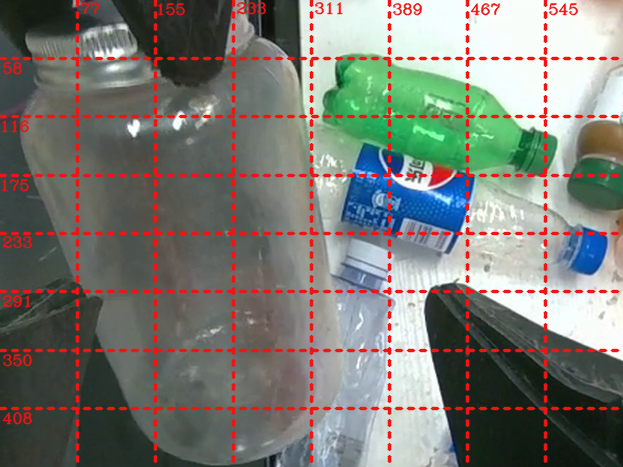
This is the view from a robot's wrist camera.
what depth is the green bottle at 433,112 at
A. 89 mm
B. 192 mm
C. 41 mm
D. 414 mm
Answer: D.
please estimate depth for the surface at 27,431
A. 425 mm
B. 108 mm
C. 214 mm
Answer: B.
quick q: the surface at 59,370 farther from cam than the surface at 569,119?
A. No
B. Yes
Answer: A.
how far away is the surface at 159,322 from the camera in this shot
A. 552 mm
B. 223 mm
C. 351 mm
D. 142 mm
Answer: D.
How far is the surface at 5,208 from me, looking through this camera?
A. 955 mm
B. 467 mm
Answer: B.
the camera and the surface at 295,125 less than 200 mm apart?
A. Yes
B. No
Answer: A.
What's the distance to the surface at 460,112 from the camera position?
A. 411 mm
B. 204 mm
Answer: A.
